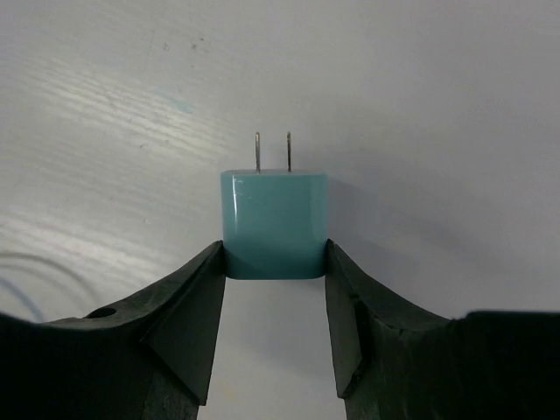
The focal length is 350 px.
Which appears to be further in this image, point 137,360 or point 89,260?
point 89,260

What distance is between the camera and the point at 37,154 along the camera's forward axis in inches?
7.12

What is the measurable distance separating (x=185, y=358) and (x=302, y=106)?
14.1 cm

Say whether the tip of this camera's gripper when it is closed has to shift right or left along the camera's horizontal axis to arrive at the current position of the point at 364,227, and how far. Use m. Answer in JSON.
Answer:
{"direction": "right", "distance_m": 0.050}

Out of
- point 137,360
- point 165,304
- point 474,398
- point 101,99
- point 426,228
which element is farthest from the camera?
point 426,228

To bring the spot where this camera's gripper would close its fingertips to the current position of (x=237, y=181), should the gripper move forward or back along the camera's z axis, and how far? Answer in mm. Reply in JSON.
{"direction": "back", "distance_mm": 20}

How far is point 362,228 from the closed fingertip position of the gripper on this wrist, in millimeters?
71

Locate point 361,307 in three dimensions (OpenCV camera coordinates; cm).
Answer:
(1.8, 2.3, 8.1)

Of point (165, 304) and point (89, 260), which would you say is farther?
point (89, 260)

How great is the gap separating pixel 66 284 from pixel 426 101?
8.96 inches

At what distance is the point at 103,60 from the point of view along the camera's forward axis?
0.580ft

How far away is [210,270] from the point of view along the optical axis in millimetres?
118

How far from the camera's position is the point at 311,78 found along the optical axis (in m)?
0.186

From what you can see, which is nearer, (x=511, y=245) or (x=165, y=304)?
(x=165, y=304)

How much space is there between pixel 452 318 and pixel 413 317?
16.6 cm

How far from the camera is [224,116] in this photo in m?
0.185

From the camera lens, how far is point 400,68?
18.9cm

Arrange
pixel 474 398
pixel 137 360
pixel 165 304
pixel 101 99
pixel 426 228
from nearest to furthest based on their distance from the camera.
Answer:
1. pixel 474 398
2. pixel 137 360
3. pixel 165 304
4. pixel 101 99
5. pixel 426 228

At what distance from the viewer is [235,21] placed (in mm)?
179

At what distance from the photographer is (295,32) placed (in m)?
0.182

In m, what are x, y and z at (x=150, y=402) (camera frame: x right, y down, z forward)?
(-0.028, 0.040, 0.071)

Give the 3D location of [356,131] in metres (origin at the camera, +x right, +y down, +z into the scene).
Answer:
(0.039, -0.043, 0.192)

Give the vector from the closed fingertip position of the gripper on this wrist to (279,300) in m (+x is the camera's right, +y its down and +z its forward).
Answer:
(0.001, 0.036, 0.053)

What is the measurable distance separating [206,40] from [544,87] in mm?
193

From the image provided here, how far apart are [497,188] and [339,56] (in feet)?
0.397

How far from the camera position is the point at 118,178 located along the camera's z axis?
186 millimetres

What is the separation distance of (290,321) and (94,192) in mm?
133
